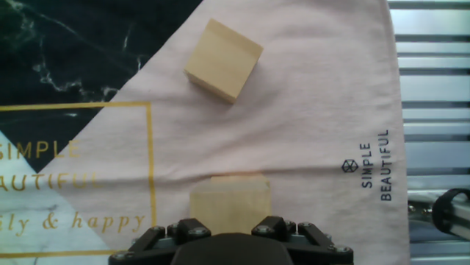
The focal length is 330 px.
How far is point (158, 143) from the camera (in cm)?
38.0
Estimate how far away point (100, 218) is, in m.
0.376
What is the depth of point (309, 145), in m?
0.385
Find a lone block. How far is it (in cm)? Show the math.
Position in the image: (223, 59)
Opposite edges: (196, 47), (249, 75)
Apparent span = √((249 - 196)² + (75 - 47)²) = 60 px
Real span ≈ 5.8 cm
Distance = focal length × real span / apparent span = 330 × 5.8 / 60 = 31.9 cm
